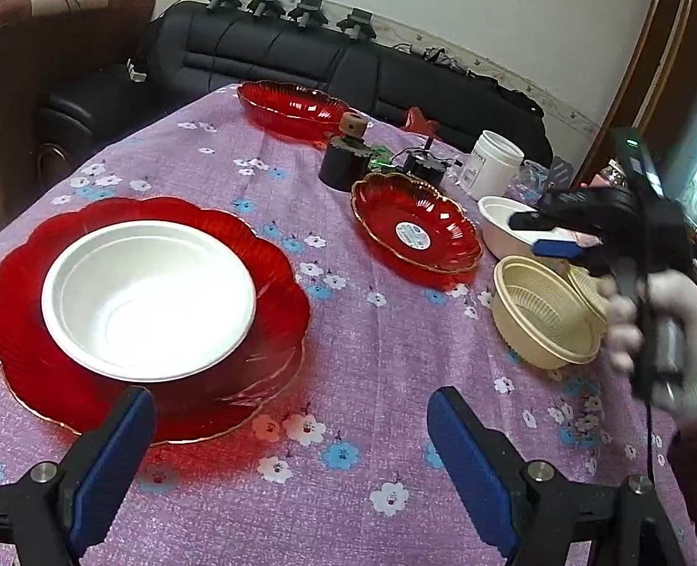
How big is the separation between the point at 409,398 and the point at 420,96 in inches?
55.11

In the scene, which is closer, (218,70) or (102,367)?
(102,367)

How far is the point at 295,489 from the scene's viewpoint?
186 mm

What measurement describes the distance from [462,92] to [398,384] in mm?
1467

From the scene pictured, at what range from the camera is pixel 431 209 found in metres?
0.456

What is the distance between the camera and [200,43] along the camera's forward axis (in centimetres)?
122.4

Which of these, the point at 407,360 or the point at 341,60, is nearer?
the point at 407,360

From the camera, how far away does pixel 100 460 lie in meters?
0.066

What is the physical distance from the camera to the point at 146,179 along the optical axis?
13.10 inches

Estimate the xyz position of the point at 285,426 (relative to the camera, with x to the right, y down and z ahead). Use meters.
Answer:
(-0.036, 0.086, 0.215)

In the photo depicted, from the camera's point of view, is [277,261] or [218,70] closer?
[277,261]

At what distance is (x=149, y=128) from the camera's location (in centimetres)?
42.2

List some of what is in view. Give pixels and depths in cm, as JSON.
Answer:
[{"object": "white bowl", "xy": [149, 299], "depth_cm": 23.7}, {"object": "large red plate", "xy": [56, 390], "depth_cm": 14.8}, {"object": "purple flowered tabletop", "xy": [295, 553], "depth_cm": 15.8}]

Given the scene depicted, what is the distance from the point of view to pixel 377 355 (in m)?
0.285

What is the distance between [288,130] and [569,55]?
166.9cm

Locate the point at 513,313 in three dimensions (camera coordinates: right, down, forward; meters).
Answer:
(0.148, 0.026, 0.320)

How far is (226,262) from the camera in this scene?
0.237 meters

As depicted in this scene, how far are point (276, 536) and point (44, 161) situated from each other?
141.1cm
